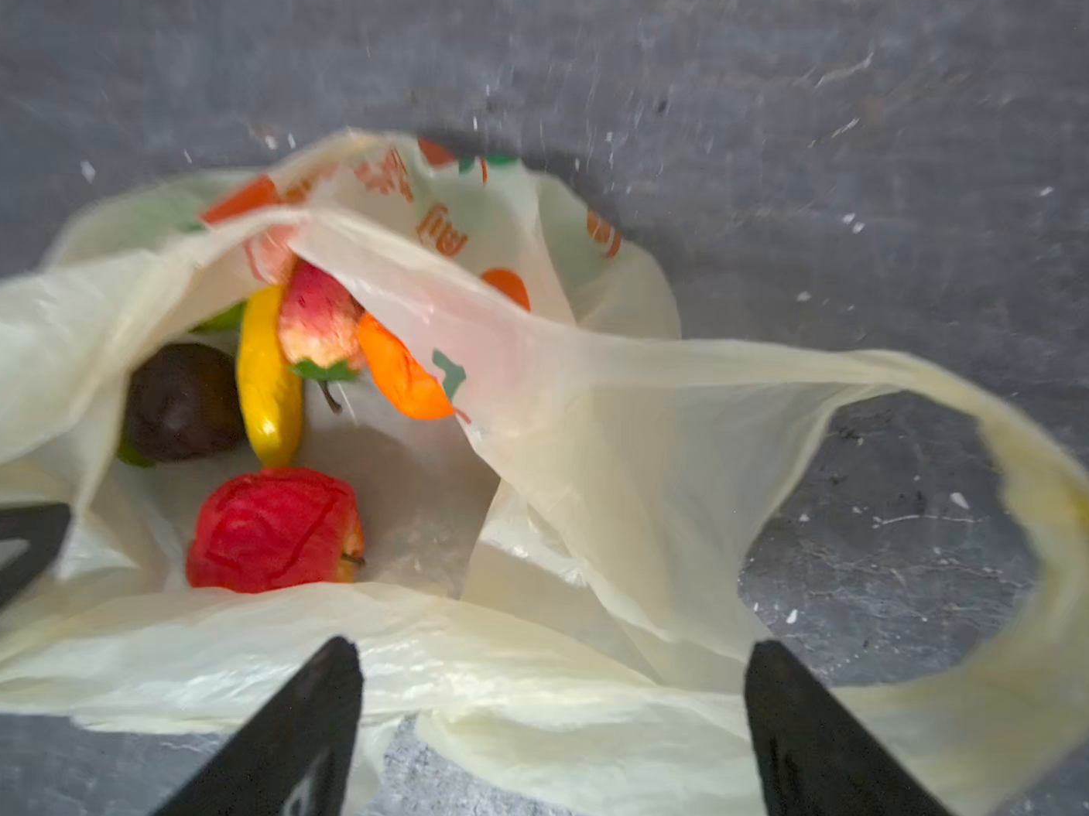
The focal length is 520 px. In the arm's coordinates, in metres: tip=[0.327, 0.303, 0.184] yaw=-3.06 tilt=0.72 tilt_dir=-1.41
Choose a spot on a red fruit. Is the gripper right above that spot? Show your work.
Red fruit: pixel (276, 524)
Spot straight below the gripper: (576, 562)
Offset right in the picture ~ -0.126 m
Offset up in the picture ~ 0.020 m
Picture right, in the arm's axes = (cos(yaw), sin(yaw)) = (cos(-3.06), sin(-3.06)) = (-0.997, -0.082)
Picture up, in the arm's axes = (-sin(yaw), cos(yaw)) = (0.082, -0.997)
Move = offset right * picture right + offset up * picture up = -0.126 * (-0.997, -0.082) + 0.020 * (0.082, -0.997) = (0.127, -0.010) m
Target = tip + move = (0.327, 0.303) + (0.127, -0.010) = (0.454, 0.293) m
Distance to move = sqrt(0.127**2 + (-0.010)**2) = 0.127 m
Lined up (within 0.02 m)? 0.127 >= 0.02, so no
